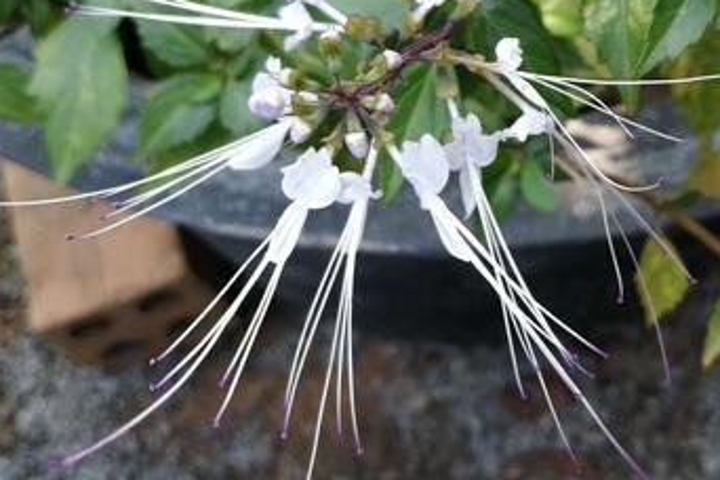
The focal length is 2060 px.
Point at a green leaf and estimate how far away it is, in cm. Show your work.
Position in the image: (78, 91)
Edge pixels: (66, 180), (85, 17)
Apparent span = √((85 − 66)² + (180 − 17)²) = 164 px
True span ≈ 4.1 cm
Distance = focal length × true span ÷ apparent span = 2060 × 4.1 ÷ 164 = 51.5 cm
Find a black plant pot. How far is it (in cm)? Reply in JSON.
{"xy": [407, 230], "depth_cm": 56.5}
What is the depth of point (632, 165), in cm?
55.1
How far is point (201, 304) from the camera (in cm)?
66.5
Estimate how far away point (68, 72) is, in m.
0.517
